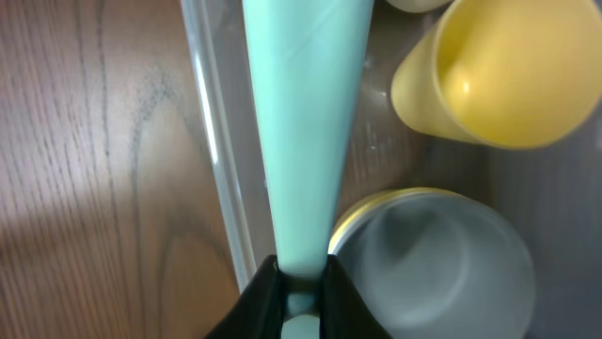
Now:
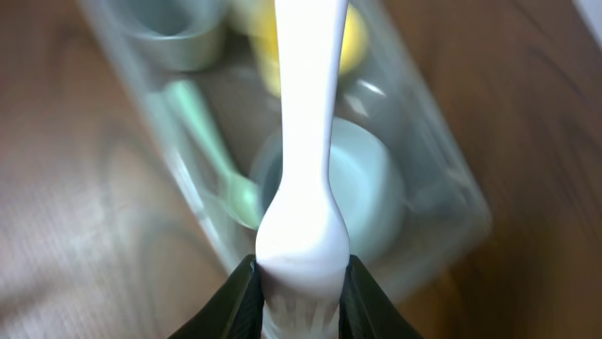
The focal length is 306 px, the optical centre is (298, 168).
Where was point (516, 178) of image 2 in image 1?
out of view
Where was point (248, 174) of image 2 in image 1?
hidden
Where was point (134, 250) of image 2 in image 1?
[151, 246]
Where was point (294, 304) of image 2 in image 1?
moved
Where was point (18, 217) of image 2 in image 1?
[26, 169]
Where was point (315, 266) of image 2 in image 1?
moved
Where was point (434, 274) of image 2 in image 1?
out of view
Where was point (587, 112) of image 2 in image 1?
out of view
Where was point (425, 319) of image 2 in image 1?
out of view
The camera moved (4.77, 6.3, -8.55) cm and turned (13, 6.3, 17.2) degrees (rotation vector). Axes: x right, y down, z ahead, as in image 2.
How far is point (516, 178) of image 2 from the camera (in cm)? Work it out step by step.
Match in image 1: out of view, so can't triangulate
Depth by eye: about 34.7 cm
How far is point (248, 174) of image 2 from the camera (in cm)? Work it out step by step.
Match in image 1: hidden, so can't triangulate
Depth by eye: about 29.9 cm
